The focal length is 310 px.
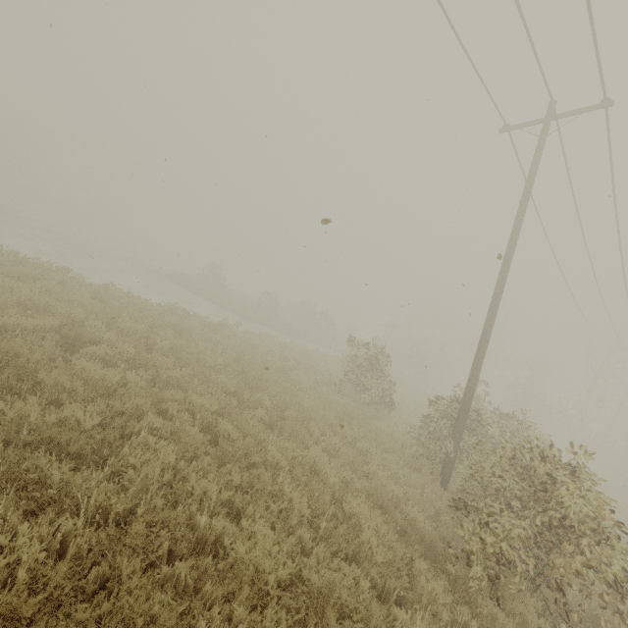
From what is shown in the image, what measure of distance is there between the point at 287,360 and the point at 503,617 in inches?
421

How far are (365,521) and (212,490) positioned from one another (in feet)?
8.70

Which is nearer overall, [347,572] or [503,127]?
[347,572]

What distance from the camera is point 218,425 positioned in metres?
6.13

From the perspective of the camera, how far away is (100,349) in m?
7.08

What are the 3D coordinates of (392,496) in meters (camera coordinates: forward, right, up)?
(6.98, 1.76, -4.05)

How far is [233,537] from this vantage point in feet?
13.0

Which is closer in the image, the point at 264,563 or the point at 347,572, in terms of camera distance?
the point at 264,563

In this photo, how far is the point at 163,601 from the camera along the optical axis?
320 cm

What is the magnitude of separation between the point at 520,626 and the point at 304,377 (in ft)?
28.6

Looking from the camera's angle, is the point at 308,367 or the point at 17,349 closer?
the point at 17,349

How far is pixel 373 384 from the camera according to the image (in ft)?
43.0

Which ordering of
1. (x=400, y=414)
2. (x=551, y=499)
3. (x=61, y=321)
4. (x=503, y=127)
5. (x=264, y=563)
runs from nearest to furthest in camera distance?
(x=264, y=563), (x=551, y=499), (x=61, y=321), (x=503, y=127), (x=400, y=414)

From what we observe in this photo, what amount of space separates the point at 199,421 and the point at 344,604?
412 cm

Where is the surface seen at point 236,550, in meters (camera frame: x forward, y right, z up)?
(3.65, -0.89, -2.75)

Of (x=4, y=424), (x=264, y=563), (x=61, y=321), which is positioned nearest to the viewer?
(x=264, y=563)

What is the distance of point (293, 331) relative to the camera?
2750 centimetres

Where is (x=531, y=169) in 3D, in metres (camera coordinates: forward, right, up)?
(9.73, 6.73, 4.48)

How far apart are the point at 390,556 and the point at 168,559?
10.3 ft

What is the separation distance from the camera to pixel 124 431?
5.05 meters

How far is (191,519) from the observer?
4074 mm
